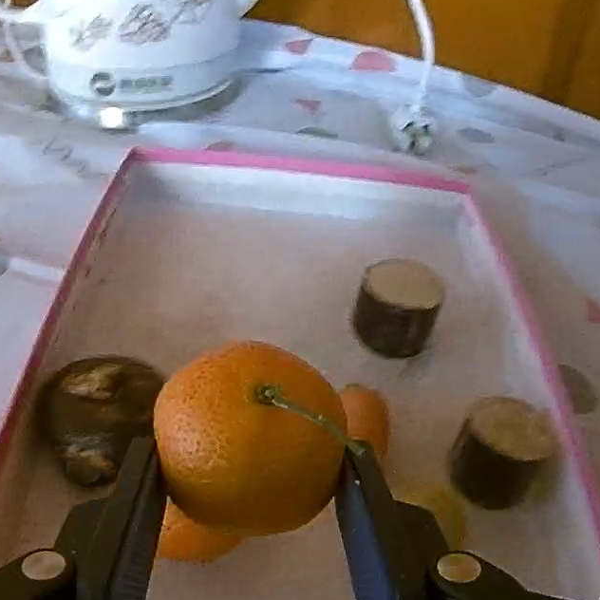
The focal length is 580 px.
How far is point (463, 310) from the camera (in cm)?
26.2
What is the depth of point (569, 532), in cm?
16.8
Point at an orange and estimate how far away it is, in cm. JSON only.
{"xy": [244, 467], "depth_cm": 10.0}
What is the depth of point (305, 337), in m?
0.241
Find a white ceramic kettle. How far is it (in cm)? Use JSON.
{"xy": [139, 9], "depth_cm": 33.7}
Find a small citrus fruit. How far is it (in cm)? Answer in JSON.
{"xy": [365, 411], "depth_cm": 19.1}
